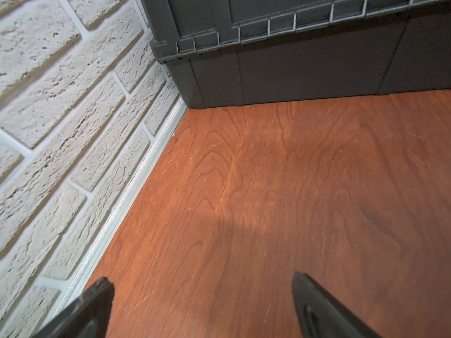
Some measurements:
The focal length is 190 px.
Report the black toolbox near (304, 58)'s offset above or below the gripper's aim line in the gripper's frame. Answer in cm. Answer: up 10 centimeters
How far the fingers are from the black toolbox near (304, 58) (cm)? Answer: 26 centimeters
